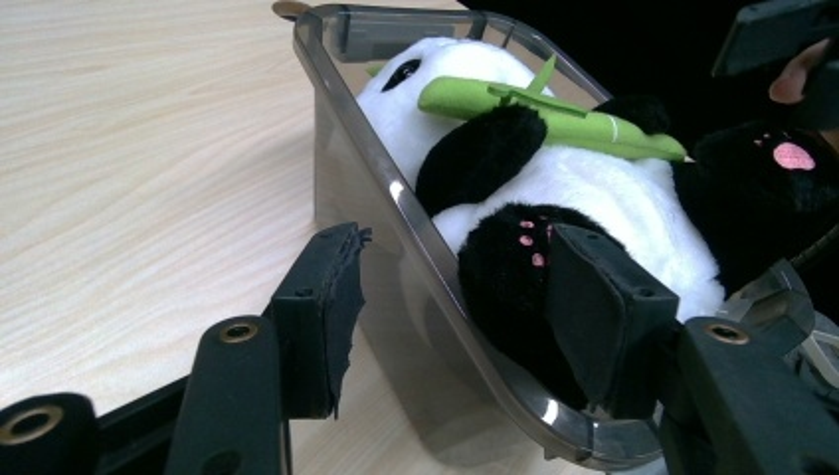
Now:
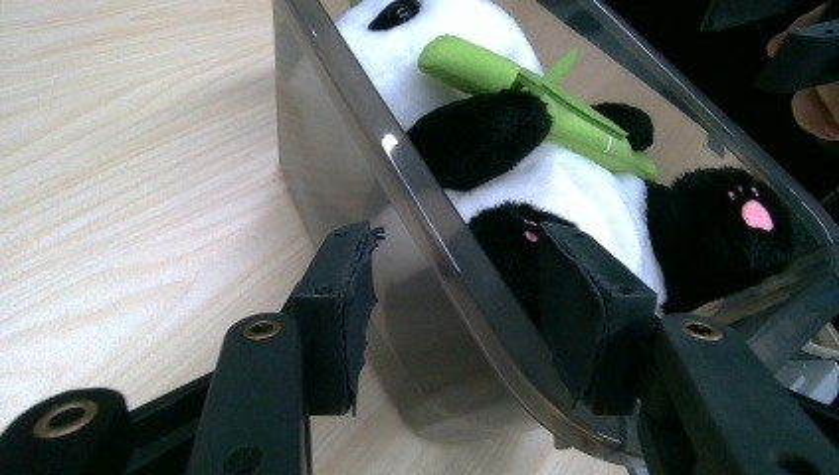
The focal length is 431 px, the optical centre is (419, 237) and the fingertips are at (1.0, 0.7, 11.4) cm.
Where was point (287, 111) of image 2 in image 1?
[326, 171]
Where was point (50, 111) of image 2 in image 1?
[127, 176]
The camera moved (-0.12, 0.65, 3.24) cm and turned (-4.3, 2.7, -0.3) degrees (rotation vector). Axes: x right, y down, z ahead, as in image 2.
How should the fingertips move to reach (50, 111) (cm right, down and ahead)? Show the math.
Same point in image 1: (127, 176)
Lens distortion: small
With the camera's turn undone = (127, 176) rotated by (4.3, -2.7, 0.3) degrees = (92, 138)
Disparity in x = 92 − 50 = 42 px
Pixels from centre = 92 − 419 = -327 px
Depth = (focal length × move right − pixels from centre × move ahead) / disparity = (431 × (-0.12) − (-327) × 3.24) / 42 = (-51.72 − (-1059.48)) / 42 = 1007.76 / 42 = 24.0 cm
Right of the camera ≈ -20.8 cm
Down from the camera ≈ -7.1 cm
Offset = (right, down, depth) − fingertips = (-20.8, -7.1, 24.0) − (1.0, 0.7, 11.4) = (-21.8, -7.8, 12.6) cm
Between the fingers? no
